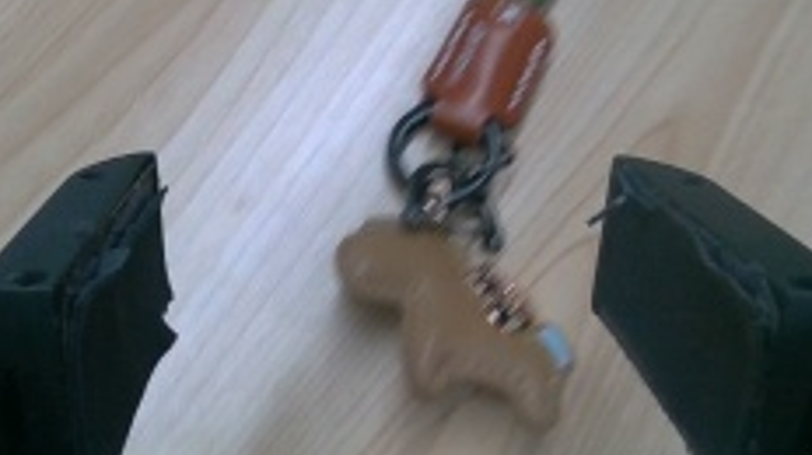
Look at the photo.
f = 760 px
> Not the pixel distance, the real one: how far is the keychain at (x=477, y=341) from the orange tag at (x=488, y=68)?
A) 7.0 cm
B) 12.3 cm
A
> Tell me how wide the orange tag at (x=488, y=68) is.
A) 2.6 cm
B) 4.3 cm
A
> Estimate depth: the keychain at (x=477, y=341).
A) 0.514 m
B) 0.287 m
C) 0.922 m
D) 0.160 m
D
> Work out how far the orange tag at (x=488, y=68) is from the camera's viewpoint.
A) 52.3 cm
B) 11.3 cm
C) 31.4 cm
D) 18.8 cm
D
